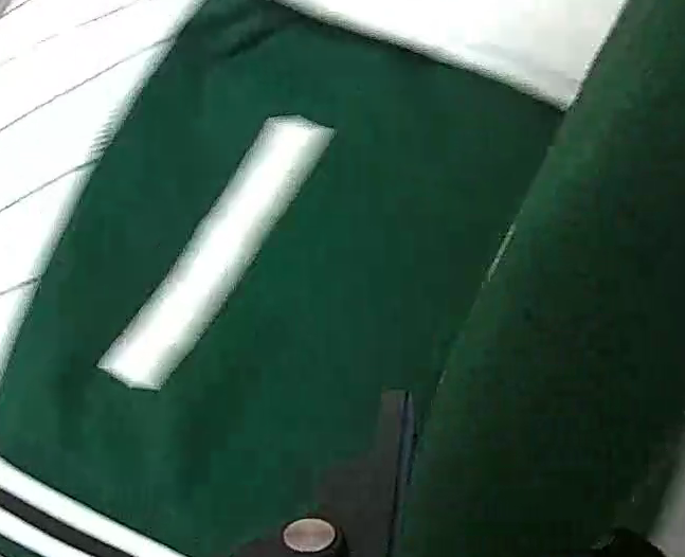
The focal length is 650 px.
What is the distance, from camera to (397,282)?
1.003ft

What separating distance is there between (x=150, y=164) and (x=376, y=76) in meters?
0.134

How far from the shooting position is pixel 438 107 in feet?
1.073

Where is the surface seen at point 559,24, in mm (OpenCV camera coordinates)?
(120, -143, 327)

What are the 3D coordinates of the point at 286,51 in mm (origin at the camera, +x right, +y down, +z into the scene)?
(-34, -129, 352)

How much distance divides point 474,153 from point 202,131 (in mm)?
149

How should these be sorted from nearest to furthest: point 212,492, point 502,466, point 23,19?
point 502,466
point 212,492
point 23,19

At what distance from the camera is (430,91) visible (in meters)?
0.330

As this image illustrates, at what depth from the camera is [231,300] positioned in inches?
12.44

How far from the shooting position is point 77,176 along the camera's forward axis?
353 mm

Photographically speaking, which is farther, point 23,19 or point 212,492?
point 23,19

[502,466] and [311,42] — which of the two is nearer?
[502,466]

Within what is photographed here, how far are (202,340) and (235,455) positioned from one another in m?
0.058

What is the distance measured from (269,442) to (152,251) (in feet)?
0.382

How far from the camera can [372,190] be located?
32.1 cm

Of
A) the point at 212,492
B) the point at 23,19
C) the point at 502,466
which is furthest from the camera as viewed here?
the point at 23,19

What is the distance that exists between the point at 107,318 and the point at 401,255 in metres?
0.157

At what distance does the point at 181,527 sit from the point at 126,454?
46mm

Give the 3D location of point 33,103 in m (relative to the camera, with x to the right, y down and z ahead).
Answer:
(-0.206, -0.109, 0.376)

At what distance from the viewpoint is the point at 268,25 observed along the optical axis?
0.358 m

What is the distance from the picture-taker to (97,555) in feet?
0.970

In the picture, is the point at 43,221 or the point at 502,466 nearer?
the point at 502,466

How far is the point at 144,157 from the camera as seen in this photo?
1.140 ft
